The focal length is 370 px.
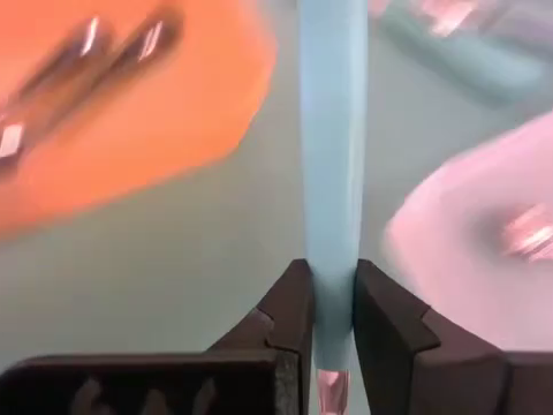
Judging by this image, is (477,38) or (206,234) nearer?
(206,234)

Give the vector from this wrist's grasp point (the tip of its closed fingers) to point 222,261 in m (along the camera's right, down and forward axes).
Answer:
(-0.047, 0.011, 0.109)

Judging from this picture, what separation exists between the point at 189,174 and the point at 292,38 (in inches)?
4.80

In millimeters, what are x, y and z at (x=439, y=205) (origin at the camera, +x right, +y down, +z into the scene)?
(109, -1, 244)

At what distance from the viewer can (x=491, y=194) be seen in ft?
0.821

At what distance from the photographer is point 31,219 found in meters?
0.208

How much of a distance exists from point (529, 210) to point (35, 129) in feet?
1.046

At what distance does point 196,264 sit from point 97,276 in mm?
53

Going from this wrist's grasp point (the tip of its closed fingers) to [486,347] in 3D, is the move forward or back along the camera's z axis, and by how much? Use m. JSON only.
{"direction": "back", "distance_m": 0.050}

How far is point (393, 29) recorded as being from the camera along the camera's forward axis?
0.277m

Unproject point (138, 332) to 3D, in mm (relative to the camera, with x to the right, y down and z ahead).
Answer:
(-73, 67, 202)

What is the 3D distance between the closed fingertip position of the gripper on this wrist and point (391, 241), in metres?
0.137

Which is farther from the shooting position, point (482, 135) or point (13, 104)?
point (482, 135)

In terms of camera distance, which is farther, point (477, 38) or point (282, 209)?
point (477, 38)

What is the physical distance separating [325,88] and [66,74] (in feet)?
0.693

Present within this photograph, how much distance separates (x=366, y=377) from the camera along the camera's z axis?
85 millimetres

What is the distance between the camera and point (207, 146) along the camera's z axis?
0.767 ft

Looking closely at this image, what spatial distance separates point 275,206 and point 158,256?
0.242 feet

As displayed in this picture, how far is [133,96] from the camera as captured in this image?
0.235 metres

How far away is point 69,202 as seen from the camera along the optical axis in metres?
0.213

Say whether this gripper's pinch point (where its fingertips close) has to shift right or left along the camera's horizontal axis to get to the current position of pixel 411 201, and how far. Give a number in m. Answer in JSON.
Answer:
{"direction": "right", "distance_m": 0.073}

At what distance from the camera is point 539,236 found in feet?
0.798

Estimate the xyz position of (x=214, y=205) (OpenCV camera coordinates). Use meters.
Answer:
(-0.037, -0.001, 0.226)

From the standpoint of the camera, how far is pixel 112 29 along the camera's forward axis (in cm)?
24.4
